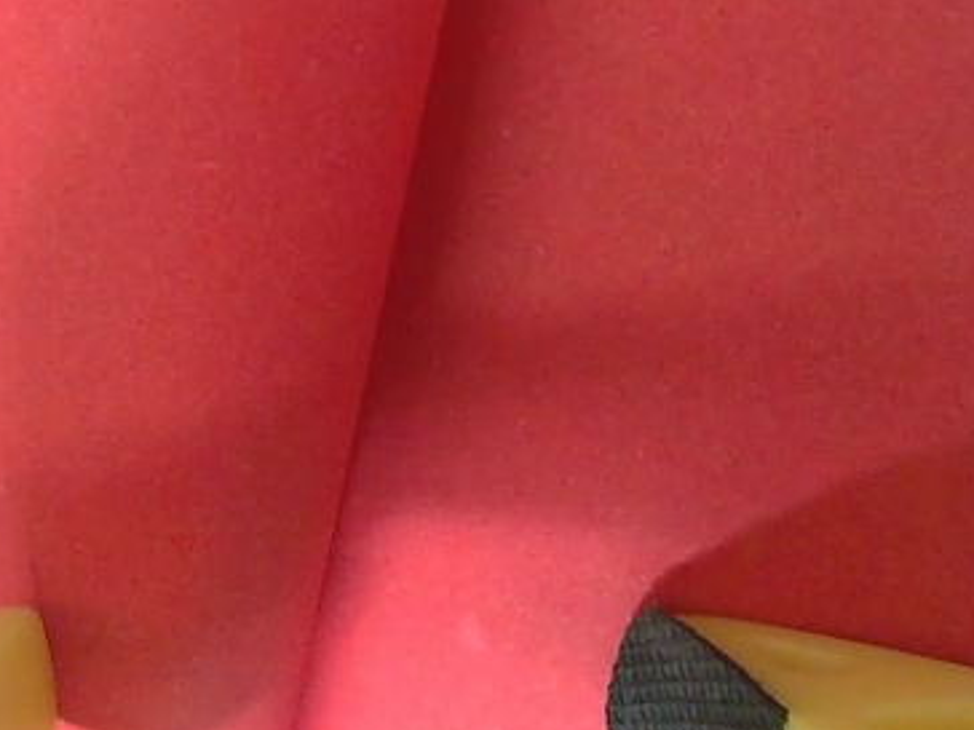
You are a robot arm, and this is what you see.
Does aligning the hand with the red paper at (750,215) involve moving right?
yes

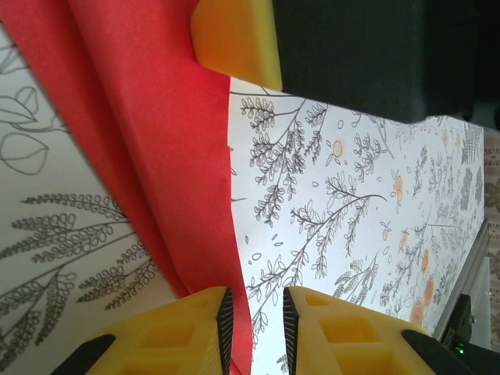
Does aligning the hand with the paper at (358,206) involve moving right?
yes

